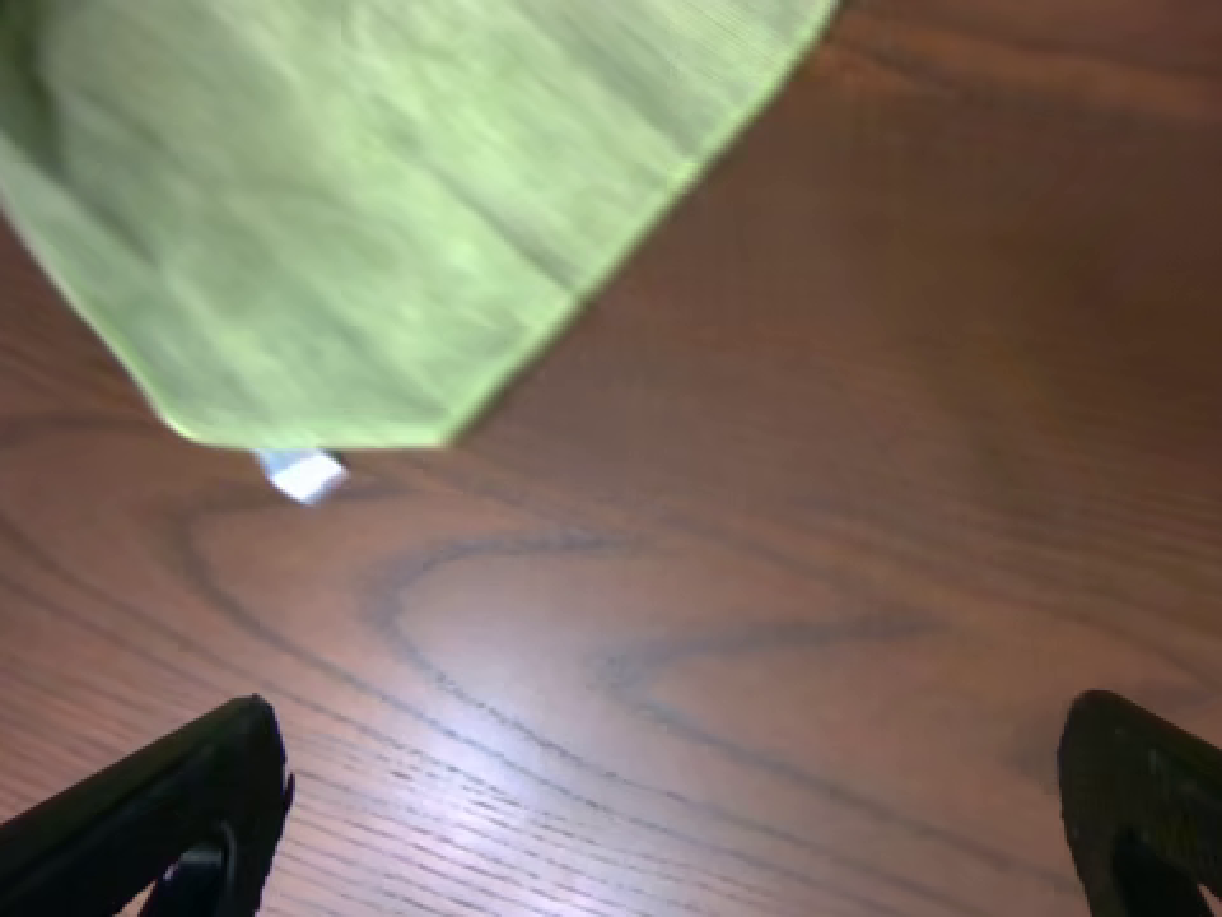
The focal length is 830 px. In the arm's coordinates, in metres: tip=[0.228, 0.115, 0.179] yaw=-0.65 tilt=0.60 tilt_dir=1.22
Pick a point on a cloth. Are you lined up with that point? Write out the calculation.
Cloth: pixel (329, 189)
Spot straight below the gripper: (773, 635)
Error right in the picture ≈ -0.174 m
Error up in the picture ≈ 0.172 m
Picture right, in the arm's axes = (cos(yaw), sin(yaw)) = (cos(-0.65), sin(-0.65)) = (0.796, -0.605)
Picture up, in the arm's axes = (-sin(yaw), cos(yaw)) = (0.605, 0.796)
Move = error right · picture right + error up · picture up = -0.174 · (0.796, -0.605) + 0.172 · (0.605, 0.796) = (-0.034, 0.242) m
Goal = tip + move = (0.228, 0.115) + (-0.034, 0.242) = (0.194, 0.357) m
Length of the move = √((-0.034)² + 0.242²) = 0.244 m
Lined up (within 0.02 m)? 0.244 ≥ 0.02, so no
